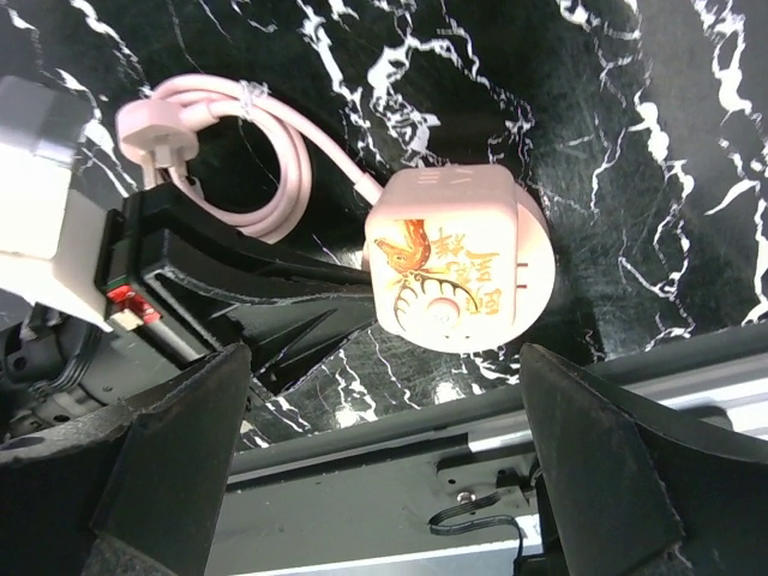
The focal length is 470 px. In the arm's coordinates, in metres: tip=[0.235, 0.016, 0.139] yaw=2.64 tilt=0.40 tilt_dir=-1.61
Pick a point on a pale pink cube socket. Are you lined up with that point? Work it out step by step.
Pale pink cube socket: pixel (460, 255)
Where the gripper would land: (429, 214)
Error right in the image: about 0.020 m
Error up in the image: about 0.017 m (measured in the arm's xy plane; from this camera angle, the point appears below the landing spot)
Image right, in the arm's axes = (cos(yaw), sin(yaw)) = (cos(2.64), sin(2.64)) = (-0.877, 0.481)
Image up, in the arm's axes = (-sin(yaw), cos(yaw)) = (-0.481, -0.877)
Move = error right * image right + error up * image up = 0.020 * (-0.877, 0.481) + 0.017 * (-0.481, -0.877) = (-0.026, -0.005) m
Goal = tip + move = (0.235, 0.016) + (-0.026, -0.005) = (0.209, 0.011) m
Distance to move = sqrt((-0.026)^2 + (-0.005)^2) = 0.026 m
Lined up (within 0.02 m)? 0.026 >= 0.02, so no
